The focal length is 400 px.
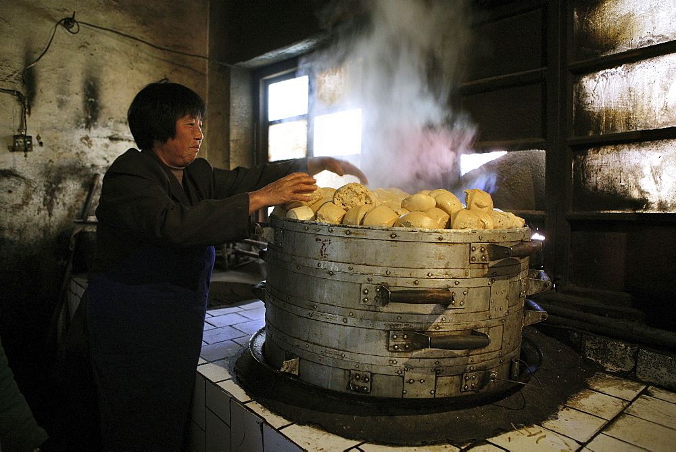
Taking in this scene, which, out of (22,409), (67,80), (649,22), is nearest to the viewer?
(22,409)

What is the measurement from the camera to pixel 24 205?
515 centimetres

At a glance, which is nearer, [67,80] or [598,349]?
[598,349]

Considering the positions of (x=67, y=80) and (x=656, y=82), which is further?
(x=67, y=80)

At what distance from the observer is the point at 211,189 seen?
9.21ft

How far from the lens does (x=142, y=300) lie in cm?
228

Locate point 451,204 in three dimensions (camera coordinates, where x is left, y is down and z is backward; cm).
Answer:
(-59, -11, -210)

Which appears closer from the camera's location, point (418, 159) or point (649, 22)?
point (649, 22)

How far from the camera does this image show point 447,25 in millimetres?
3613

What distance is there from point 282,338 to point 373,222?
2.69 feet

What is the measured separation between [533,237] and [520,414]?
1.68 m

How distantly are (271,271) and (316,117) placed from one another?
3.60 metres

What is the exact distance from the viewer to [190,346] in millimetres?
2420

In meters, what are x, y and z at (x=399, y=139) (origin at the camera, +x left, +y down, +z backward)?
(-0.62, -0.88, -4.08)

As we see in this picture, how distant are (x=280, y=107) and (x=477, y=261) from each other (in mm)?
4870

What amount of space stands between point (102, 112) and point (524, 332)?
589 cm

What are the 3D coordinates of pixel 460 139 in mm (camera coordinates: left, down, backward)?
(-1117, -795, -3682)

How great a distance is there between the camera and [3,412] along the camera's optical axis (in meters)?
1.84

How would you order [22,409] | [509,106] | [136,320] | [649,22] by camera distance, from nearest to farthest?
[22,409], [136,320], [649,22], [509,106]

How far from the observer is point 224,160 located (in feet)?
20.7

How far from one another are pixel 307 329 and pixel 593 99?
263 cm

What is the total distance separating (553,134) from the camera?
3076 millimetres

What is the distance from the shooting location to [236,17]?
6027 mm
